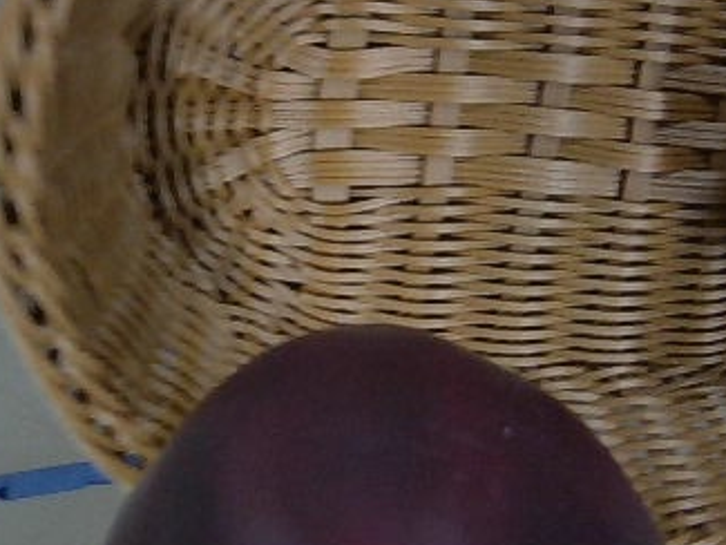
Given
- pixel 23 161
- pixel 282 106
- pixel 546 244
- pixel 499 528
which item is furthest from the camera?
pixel 546 244

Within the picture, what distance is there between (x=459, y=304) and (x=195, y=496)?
0.658ft

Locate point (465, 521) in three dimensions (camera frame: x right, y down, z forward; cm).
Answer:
(1.4, 3.4, 14.2)

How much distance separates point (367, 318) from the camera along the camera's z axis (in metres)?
0.332

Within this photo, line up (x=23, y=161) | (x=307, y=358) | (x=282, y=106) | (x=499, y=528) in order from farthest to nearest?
1. (x=282, y=106)
2. (x=23, y=161)
3. (x=307, y=358)
4. (x=499, y=528)

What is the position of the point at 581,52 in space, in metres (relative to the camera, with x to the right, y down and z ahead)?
(0.066, -0.067, 0.320)

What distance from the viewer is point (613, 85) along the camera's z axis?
1.070ft

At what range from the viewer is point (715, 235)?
1.156 ft

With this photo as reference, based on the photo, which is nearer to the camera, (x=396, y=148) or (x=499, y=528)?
(x=499, y=528)

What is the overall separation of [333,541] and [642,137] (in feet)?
0.748

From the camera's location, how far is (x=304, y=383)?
0.157m

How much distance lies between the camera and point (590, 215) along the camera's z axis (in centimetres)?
33.7

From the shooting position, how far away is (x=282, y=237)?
316 mm

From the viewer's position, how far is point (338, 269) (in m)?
0.324

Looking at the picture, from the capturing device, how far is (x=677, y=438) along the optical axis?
34.8 cm

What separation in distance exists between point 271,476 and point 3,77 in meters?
0.126

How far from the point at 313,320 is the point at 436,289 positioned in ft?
0.134

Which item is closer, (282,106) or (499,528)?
(499,528)

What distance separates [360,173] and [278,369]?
15.9 cm

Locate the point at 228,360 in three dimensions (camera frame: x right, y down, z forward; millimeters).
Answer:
(-40, 26, 309)

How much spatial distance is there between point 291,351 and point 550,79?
7.12 inches

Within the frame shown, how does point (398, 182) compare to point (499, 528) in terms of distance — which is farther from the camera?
point (398, 182)

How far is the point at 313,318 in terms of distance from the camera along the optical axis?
32.8cm
